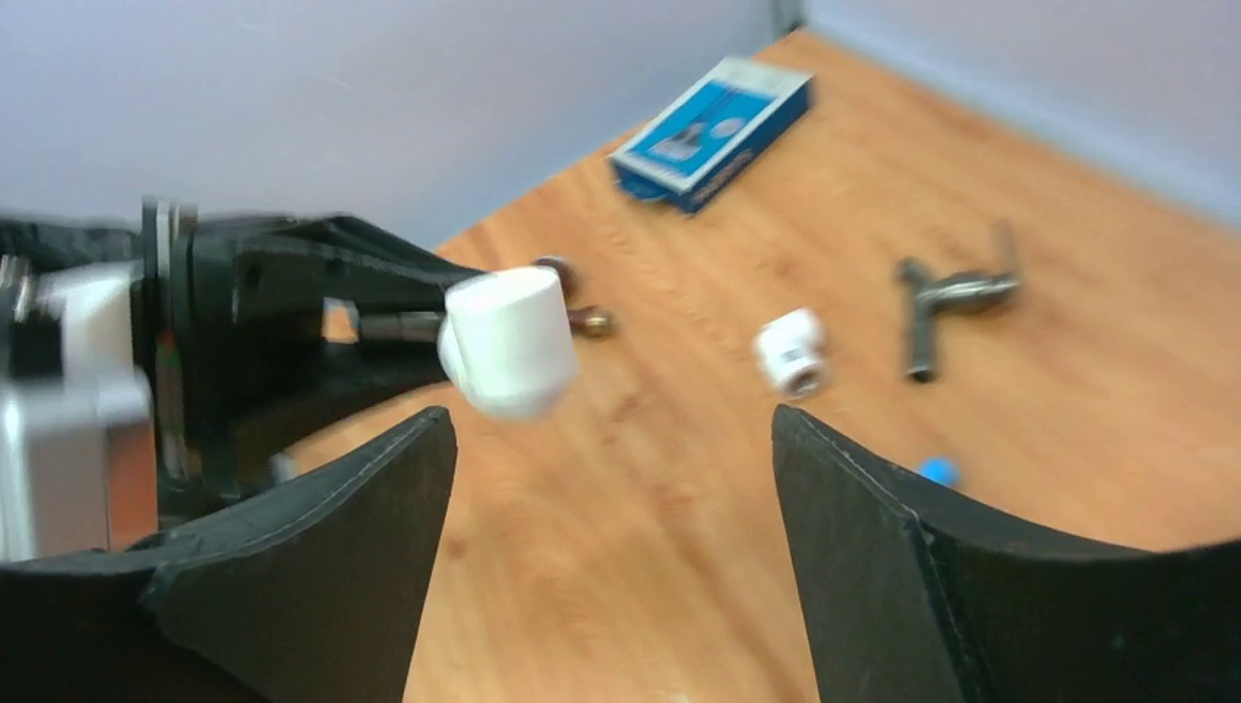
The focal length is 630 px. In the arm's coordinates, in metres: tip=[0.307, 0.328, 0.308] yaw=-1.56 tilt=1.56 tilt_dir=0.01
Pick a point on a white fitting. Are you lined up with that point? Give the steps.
White fitting: at (505, 336)
Spot straight below the gripper: (738, 682)
Offset right in the image ≈ -0.025 m
Offset up in the image ≈ 0.032 m
Image right, in the arm's axes = (cos(yaw), sin(yaw)) = (cos(-1.56), sin(-1.56)) = (0.011, -1.000)
Image up, in the arm's axes = (-sin(yaw), cos(yaw)) = (1.000, 0.011)
Move = offset right * image right + offset up * image up = -0.025 * (0.011, -1.000) + 0.032 * (1.000, 0.011) = (0.032, 0.025) m
Goal = tip + move = (0.307, 0.328) + (0.032, 0.025) = (0.339, 0.353) m
Distance to move = sqrt(0.032^2 + 0.025^2) = 0.041 m
Lined up (within 0.02 m)? 0.041 >= 0.02, so no
